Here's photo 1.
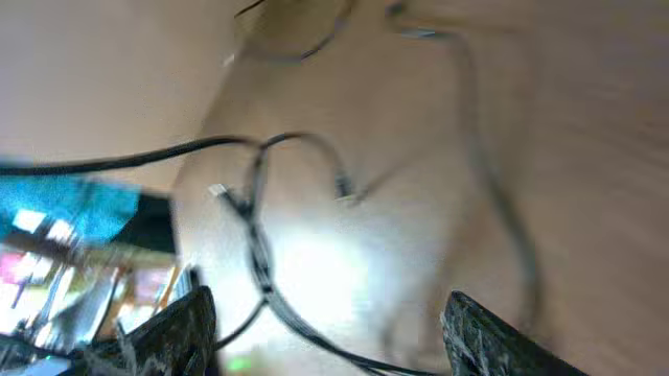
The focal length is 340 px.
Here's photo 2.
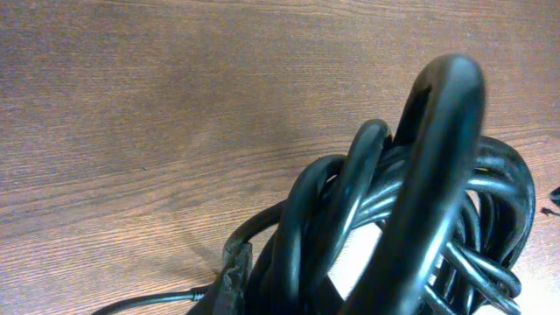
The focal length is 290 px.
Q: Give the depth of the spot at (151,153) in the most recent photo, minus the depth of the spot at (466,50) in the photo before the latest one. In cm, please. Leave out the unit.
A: -9.0
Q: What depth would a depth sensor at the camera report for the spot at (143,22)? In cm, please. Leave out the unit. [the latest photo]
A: 23.2
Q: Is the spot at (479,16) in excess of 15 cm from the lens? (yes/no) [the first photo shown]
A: Yes
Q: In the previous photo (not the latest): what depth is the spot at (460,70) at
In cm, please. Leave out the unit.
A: 31.3
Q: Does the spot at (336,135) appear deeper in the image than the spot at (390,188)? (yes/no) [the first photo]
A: Yes
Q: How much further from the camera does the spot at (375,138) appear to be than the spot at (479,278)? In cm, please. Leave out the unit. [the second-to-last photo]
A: 12.3
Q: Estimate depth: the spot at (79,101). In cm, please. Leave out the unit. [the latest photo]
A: 21.1
